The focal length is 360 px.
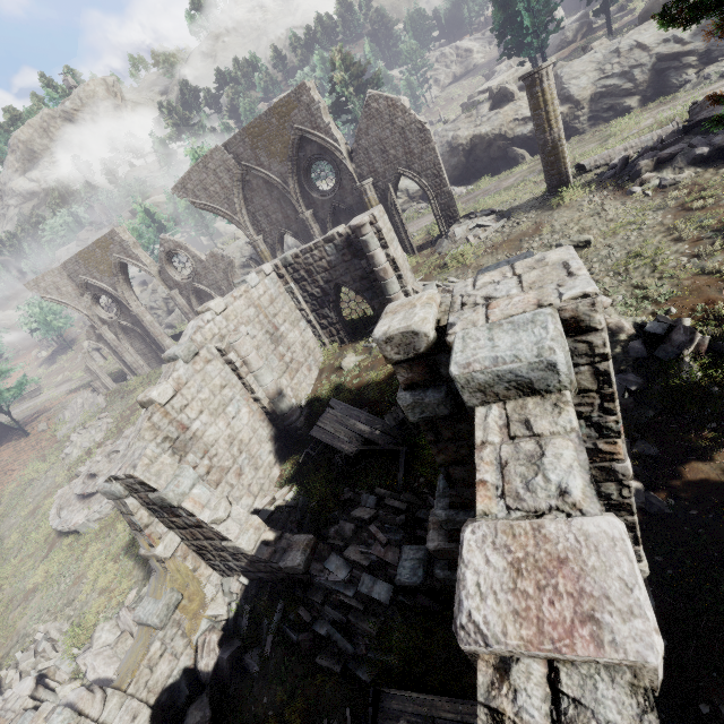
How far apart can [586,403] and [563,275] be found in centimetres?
125

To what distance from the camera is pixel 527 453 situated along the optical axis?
2.21m

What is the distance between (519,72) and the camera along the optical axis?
152ft

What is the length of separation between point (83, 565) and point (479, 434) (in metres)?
19.6

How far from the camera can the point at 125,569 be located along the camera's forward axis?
13.6m

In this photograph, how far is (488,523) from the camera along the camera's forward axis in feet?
6.55

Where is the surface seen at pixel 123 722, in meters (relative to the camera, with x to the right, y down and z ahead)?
(-4.84, 7.33, 7.36)

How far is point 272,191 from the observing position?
68.1 ft

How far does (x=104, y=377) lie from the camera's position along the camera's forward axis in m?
30.5

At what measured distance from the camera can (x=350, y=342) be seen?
16594 mm

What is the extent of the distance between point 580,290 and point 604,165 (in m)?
17.8

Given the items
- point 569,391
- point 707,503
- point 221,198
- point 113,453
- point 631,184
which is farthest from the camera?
point 221,198

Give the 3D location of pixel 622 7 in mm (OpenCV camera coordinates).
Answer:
(33134, -45066, 46000)

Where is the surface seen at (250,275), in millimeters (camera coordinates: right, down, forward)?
(-4273, -3319, 13883)

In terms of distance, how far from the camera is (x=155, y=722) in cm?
801

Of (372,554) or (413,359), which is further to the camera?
(372,554)

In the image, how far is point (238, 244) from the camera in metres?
40.8

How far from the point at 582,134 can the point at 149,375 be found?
35949 mm

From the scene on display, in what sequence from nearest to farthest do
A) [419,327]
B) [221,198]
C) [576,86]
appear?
[419,327] → [221,198] → [576,86]

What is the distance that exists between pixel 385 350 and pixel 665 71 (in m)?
30.2

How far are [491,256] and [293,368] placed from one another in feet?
31.6

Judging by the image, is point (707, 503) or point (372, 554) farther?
point (372, 554)
